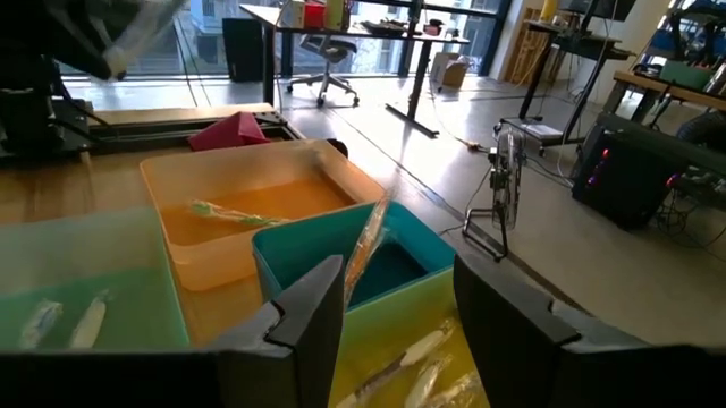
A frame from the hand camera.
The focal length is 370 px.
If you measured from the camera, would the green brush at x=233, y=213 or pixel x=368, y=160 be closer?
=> The green brush at x=233, y=213.
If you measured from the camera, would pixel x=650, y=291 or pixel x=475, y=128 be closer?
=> Pixel x=650, y=291.
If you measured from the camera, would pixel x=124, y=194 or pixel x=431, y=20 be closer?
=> Pixel x=124, y=194.
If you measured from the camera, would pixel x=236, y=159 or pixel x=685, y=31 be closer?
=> Pixel x=236, y=159.
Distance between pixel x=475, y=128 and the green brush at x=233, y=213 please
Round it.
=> 336 cm.
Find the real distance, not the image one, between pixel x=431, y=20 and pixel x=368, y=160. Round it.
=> 129 cm.
